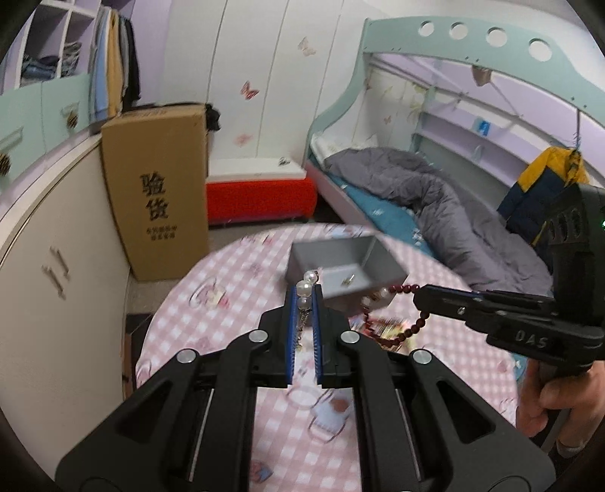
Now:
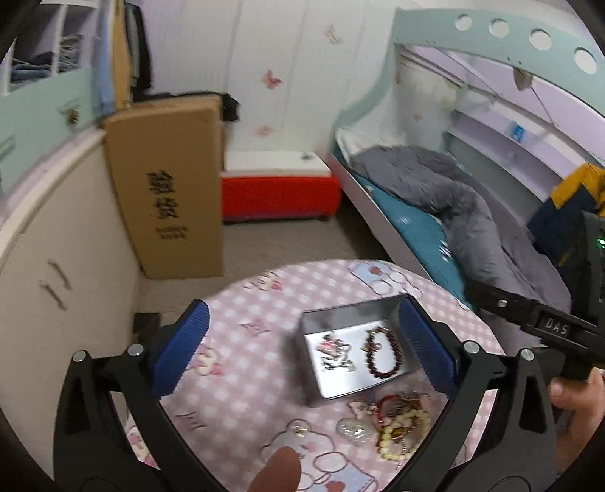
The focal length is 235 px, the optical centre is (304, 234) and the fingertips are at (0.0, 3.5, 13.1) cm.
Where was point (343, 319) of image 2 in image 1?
[326, 255]
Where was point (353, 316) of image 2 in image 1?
[335, 254]
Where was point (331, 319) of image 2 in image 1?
[318, 256]
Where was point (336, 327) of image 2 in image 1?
[321, 266]
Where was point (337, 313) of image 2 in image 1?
[322, 247]
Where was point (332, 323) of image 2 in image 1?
[318, 260]
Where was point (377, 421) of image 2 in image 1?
[368, 332]
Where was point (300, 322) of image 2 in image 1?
[291, 257]
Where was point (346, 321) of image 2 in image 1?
[329, 258]
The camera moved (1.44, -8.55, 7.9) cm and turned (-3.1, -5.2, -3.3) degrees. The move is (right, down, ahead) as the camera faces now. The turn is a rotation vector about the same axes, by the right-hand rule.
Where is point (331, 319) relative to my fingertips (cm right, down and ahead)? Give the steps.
Match in image 1: (318, 256)
Lens distortion: too large to triangulate
Depth by eye ≈ 25.3 cm
Right of the camera ≈ 3.1 cm
Down from the camera ≈ 9.8 cm
Offset = (right, down, depth) - fingertips = (3.1, 9.8, 25.3) - (0.0, 3.5, 13.1) = (3.1, 6.3, 12.2) cm
Between the fingers? no
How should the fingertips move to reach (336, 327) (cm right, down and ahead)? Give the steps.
Match in image 1: (321, 266)
Lens distortion: too large to triangulate
Depth by eye ≈ 27.6 cm
Right of the camera ≈ 4.0 cm
Down from the camera ≈ 11.8 cm
Offset = (right, down, depth) - fingertips = (4.0, 11.8, 27.6) - (0.0, 3.5, 13.1) = (4.0, 8.3, 14.5) cm
Between the fingers? no
